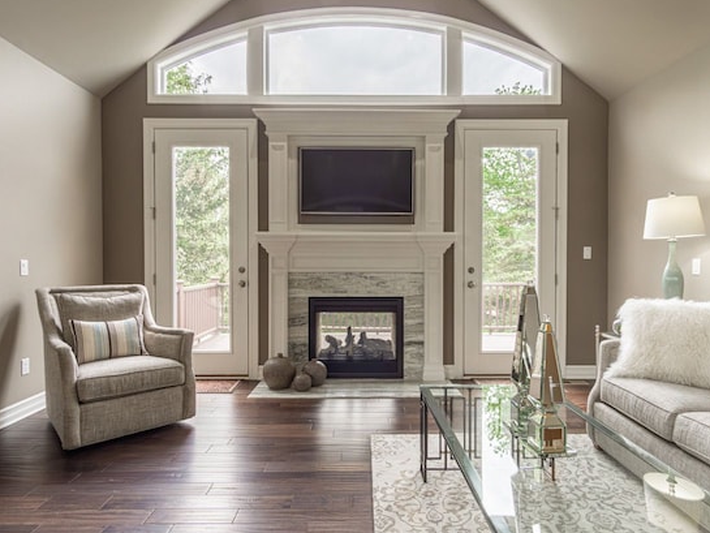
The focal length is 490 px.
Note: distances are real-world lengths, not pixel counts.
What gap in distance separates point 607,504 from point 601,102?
4187 millimetres

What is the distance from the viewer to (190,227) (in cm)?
470

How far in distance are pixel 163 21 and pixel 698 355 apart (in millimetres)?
4580

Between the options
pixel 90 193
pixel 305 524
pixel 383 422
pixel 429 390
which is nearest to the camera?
pixel 305 524

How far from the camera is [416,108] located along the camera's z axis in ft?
15.3

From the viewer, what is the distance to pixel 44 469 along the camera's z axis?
8.88ft

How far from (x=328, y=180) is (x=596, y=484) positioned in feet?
11.5

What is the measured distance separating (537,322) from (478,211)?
282cm

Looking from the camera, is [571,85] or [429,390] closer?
[429,390]

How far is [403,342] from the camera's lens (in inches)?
183

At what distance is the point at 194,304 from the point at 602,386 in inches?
139

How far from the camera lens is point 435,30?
474 centimetres

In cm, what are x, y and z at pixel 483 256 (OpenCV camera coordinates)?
(123, -10, 470)

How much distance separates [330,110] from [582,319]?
310cm

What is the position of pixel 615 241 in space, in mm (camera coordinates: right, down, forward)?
(2407, -228, 4558)

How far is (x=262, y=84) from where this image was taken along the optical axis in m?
4.68

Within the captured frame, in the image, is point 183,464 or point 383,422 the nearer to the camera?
point 183,464

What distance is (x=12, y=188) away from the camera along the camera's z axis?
3.47 metres

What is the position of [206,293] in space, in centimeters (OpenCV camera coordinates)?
(-142, 26, 471)

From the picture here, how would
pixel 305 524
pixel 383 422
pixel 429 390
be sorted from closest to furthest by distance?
pixel 305 524 < pixel 429 390 < pixel 383 422

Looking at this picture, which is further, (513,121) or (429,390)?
(513,121)

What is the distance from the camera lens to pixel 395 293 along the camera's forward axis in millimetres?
4645

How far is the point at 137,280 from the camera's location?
4706 millimetres
